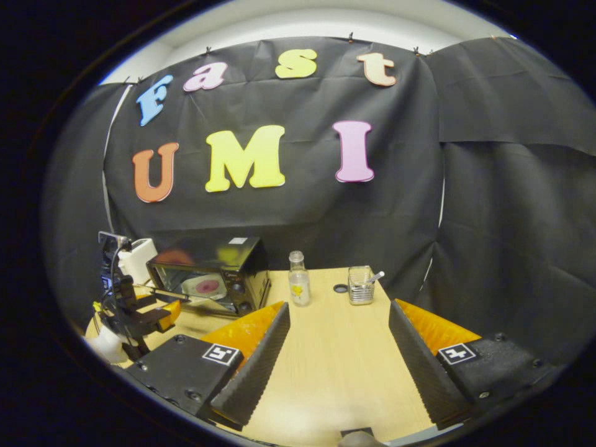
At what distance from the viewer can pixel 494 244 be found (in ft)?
1.463

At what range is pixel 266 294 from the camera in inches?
23.03

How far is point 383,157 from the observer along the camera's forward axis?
29.85 inches

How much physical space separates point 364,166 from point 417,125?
0.378 m

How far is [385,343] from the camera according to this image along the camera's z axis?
0.356m

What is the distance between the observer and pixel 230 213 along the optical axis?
843 millimetres

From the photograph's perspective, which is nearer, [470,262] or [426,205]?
[470,262]

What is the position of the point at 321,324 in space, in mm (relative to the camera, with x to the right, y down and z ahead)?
(52, 301, 462)

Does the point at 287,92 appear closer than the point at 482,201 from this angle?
No

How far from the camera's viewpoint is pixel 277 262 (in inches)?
34.71

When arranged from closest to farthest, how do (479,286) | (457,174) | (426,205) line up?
(479,286) < (457,174) < (426,205)

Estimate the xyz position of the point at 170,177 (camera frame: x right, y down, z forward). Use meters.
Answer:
(-0.632, -0.250, 0.795)

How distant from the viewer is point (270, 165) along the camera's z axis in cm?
80.3

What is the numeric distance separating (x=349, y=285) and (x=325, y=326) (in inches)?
6.61

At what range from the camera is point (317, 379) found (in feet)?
0.931

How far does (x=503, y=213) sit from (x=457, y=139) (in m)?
0.426

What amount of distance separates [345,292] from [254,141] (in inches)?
30.03
